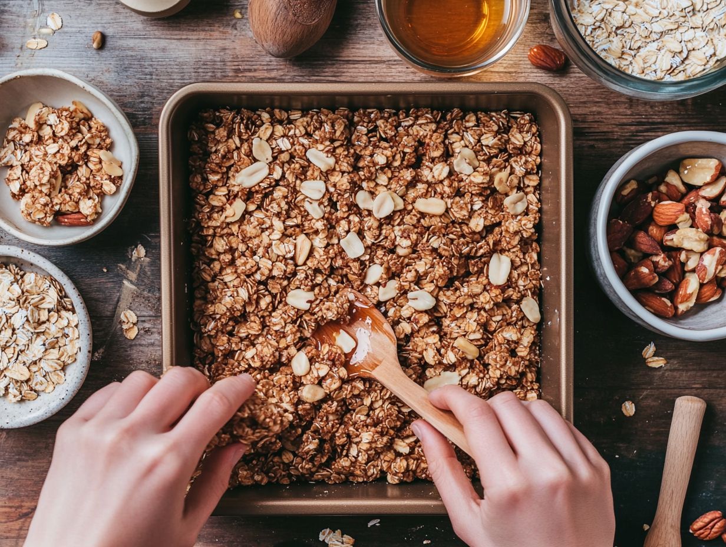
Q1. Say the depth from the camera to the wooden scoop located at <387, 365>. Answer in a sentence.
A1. The wooden scoop located at <387, 365> has a depth from the camera of 49.6 cm.

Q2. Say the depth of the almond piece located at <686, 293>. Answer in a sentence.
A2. The almond piece located at <686, 293> has a depth from the camera of 50.2 cm.

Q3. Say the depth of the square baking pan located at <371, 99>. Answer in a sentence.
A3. The square baking pan located at <371, 99> has a depth from the camera of 49.9 cm.

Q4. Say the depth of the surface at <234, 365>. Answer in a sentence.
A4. The surface at <234, 365> has a depth from the camera of 50.3 cm.

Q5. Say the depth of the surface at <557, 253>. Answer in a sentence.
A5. The surface at <557, 253> has a depth from the camera of 49.5 cm.

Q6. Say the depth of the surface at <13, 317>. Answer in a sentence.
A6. The surface at <13, 317> has a depth from the camera of 51.3 cm.

